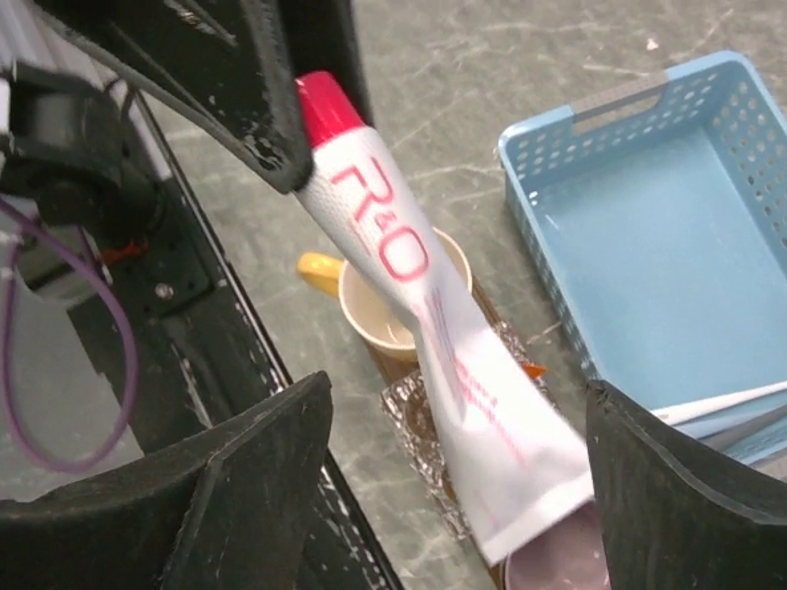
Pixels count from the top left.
how long the red cap in real life About 2.0 cm
Out of the yellow cup and the red cap, which is closer in? The red cap
